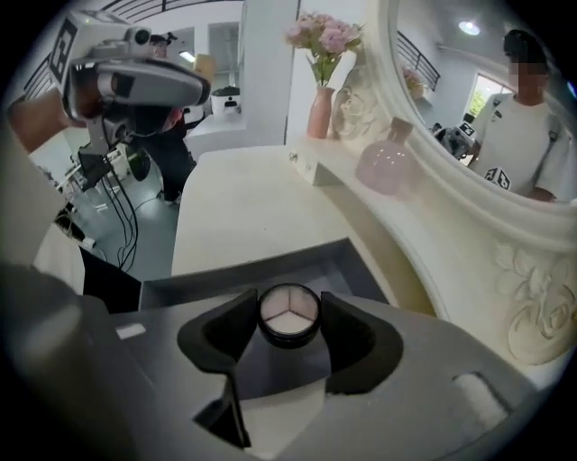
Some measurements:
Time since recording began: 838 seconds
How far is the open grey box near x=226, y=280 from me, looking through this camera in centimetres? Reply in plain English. Measured from the camera, the open grey box near x=226, y=280 is 15.7cm away.
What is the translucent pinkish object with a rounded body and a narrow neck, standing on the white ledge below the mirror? It looks like a small glass bottle or vase.
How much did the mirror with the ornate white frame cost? The photo can't tell us what the mirror cost.
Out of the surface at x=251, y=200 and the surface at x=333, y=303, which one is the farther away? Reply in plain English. Of the surface at x=251, y=200 and the surface at x=333, y=303, the one sitting further away is the surface at x=251, y=200.
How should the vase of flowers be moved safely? Hold it firmly by its body and keep it upright so that it doesn't tip over or damage the blooms.
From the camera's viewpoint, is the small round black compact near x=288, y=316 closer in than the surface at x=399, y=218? Yes
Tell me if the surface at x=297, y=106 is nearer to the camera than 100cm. Yes
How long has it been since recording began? 838 seconds
